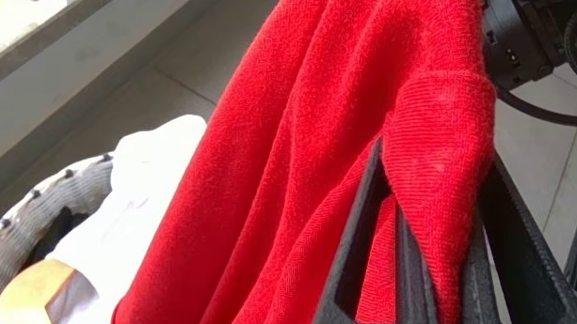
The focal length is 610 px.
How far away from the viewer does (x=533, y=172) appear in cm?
129.9

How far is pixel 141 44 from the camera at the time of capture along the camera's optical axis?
1198 mm

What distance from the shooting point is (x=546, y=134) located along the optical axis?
4.520 feet

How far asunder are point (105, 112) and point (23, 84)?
23.3 cm

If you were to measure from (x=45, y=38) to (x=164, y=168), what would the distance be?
34.5 cm

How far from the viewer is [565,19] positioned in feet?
0.965

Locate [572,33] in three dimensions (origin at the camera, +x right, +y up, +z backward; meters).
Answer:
(0.145, 0.066, -0.295)

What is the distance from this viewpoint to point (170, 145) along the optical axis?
714 millimetres

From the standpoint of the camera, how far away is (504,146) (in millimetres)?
1333

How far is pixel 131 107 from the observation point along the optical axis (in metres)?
1.196

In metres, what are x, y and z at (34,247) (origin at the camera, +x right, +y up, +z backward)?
(-0.273, -0.094, -0.708)

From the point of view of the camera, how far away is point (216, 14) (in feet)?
4.473

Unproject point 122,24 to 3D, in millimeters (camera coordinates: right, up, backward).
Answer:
(-280, 236, -1105)

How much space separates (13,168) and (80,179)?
15.91 inches

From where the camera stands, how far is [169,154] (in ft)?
2.319

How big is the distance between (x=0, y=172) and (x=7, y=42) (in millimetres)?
246
